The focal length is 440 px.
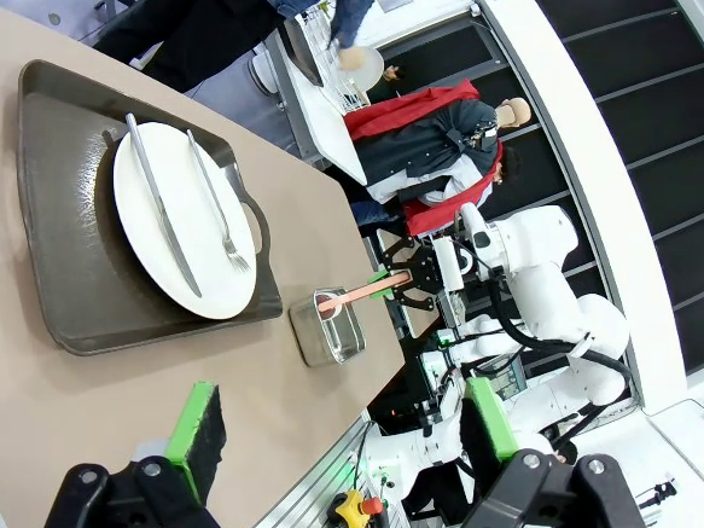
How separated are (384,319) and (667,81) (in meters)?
4.86

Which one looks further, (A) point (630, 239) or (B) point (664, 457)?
(A) point (630, 239)

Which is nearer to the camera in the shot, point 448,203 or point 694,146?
point 448,203

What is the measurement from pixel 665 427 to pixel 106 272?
4668 mm

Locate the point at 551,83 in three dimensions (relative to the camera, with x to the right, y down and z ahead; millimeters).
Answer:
(2233, -2004, 4280)

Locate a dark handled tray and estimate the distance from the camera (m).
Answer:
(62, 214), 0.332 m

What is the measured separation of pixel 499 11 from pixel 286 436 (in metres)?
5.42

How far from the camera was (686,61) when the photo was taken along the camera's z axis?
3.65 meters

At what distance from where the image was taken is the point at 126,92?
0.48 meters

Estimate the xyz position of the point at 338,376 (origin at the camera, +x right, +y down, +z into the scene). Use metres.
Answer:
(-0.024, 0.206, 0.789)

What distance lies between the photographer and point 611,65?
4.01m

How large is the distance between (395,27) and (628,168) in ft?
10.65

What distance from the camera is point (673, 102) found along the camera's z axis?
375.0 cm

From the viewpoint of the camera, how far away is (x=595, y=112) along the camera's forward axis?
4.10 meters

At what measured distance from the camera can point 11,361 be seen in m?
0.24

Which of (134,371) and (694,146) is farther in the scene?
(694,146)

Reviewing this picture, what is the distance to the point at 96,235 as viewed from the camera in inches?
14.41

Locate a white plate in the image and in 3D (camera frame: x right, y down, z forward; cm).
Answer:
(182, 220), at (-20.2, -5.2, 49.7)

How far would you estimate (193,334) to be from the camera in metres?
0.44
